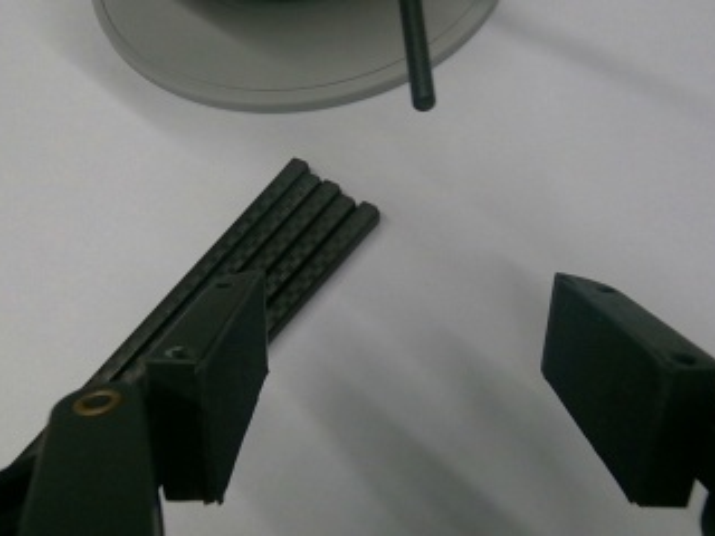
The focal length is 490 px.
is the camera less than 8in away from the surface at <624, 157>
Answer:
yep
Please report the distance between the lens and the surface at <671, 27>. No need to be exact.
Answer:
approx. 6in
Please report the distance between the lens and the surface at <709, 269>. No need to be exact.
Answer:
approx. 5in
